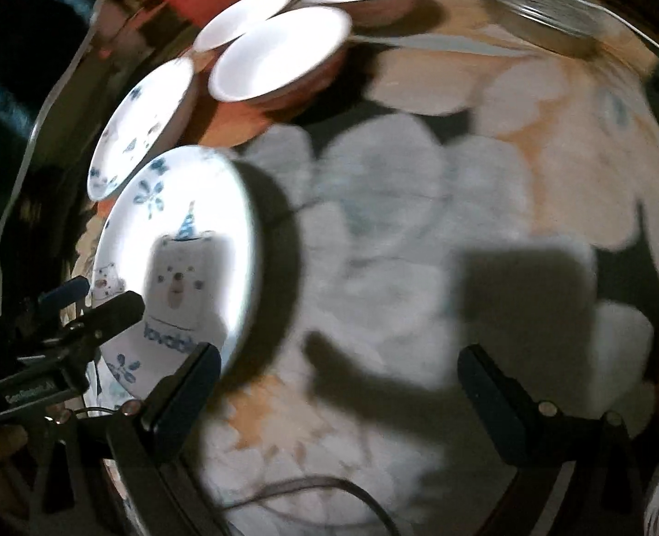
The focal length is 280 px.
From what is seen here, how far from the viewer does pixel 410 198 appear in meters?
0.156

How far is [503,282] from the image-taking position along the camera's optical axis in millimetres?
131

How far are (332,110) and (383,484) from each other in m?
0.250

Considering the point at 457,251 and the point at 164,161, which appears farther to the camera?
the point at 164,161

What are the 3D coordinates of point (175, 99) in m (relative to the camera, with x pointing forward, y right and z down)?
(0.248, -0.179, -0.195)

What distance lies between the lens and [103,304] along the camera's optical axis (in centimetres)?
11.6

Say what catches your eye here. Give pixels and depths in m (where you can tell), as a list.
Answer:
- flower-patterned cloth (431, 207): 0.151 m
- dark cable (344, 484)
- metal strainer lid (537, 9)

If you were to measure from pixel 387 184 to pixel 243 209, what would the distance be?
0.084m

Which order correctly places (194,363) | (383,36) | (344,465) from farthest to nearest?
1. (383,36)
2. (344,465)
3. (194,363)

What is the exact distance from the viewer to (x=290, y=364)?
16.0 cm

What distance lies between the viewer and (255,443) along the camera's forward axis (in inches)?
6.20

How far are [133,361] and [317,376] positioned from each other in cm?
15.3

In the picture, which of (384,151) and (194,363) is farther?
(384,151)

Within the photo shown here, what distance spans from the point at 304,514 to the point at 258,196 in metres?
0.224

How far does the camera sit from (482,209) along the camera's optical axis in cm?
14.1

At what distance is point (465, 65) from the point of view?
6.29 inches

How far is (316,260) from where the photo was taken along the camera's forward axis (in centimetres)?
16.7

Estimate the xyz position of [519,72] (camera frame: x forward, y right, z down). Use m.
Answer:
(0.144, 0.148, -0.154)
